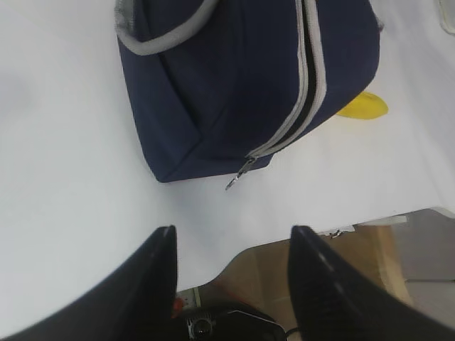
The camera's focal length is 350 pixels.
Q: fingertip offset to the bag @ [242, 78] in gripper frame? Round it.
0 inches right; 2 inches up; 5 inches forward.

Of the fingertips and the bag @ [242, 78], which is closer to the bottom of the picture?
The fingertips.

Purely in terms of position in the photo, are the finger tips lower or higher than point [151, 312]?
Higher.

